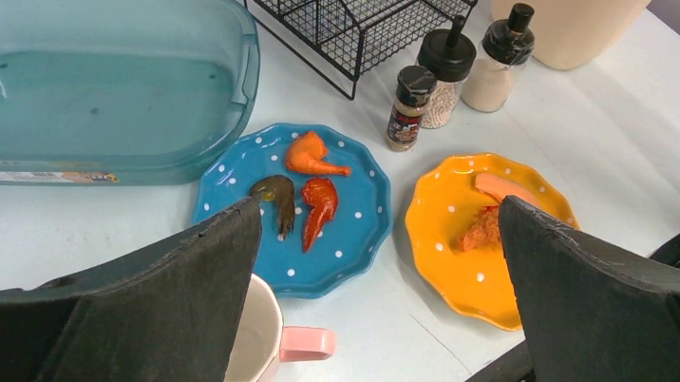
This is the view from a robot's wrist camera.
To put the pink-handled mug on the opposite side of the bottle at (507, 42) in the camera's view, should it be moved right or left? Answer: right
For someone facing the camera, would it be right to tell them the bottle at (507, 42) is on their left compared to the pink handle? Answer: yes
